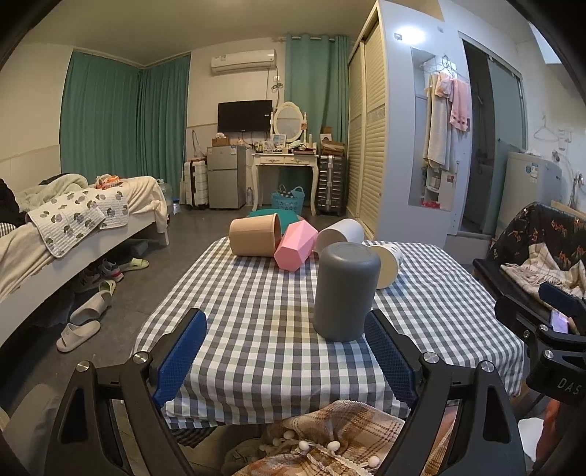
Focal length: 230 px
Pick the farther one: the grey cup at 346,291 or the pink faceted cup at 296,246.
The pink faceted cup.

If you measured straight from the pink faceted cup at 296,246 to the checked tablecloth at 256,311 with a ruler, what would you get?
13.6 cm.

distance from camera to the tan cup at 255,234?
40.2 cm.

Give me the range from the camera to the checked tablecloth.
29.3 cm.

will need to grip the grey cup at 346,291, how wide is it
6.4 cm.

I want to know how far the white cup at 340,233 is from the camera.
39.2 cm.

